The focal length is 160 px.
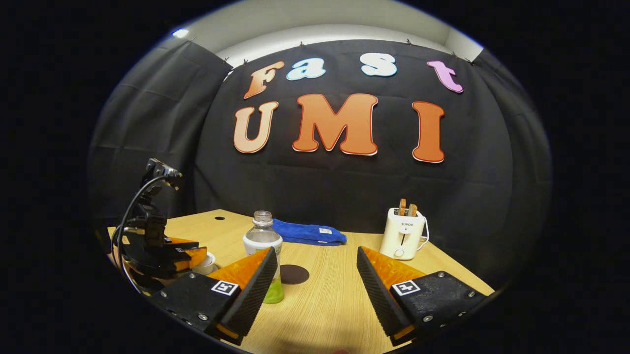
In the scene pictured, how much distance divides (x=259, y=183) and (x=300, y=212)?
25.6 centimetres

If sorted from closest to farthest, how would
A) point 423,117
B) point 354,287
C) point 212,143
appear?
point 354,287 < point 423,117 < point 212,143

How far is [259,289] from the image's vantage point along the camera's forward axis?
0.260ft

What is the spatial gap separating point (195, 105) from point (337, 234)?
1363mm

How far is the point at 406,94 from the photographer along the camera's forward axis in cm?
51.3

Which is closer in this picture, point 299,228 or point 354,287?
point 354,287

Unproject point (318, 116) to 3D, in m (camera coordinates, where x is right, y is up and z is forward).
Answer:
(0.008, 0.317, 0.632)

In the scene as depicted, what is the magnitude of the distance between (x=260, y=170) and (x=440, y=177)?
806mm

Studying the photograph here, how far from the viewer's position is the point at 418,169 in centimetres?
52.0

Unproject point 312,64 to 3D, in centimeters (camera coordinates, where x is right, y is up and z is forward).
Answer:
(-2.4, 77.4, 67.8)

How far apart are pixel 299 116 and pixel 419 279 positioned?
2.433ft

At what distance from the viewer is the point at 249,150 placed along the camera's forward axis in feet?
2.45

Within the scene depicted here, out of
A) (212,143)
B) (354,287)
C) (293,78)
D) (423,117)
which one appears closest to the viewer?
(354,287)

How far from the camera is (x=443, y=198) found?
486 mm

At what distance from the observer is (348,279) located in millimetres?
319

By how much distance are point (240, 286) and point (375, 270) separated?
9.6 cm

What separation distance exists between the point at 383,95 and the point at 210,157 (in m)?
1.07

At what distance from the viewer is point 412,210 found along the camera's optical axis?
16.36 inches

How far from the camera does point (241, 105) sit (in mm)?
817

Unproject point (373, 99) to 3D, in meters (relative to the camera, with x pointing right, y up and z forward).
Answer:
(0.243, 0.398, 0.557)

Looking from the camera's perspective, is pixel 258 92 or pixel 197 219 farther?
pixel 258 92

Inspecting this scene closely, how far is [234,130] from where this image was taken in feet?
2.64

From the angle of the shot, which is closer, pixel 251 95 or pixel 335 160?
pixel 335 160
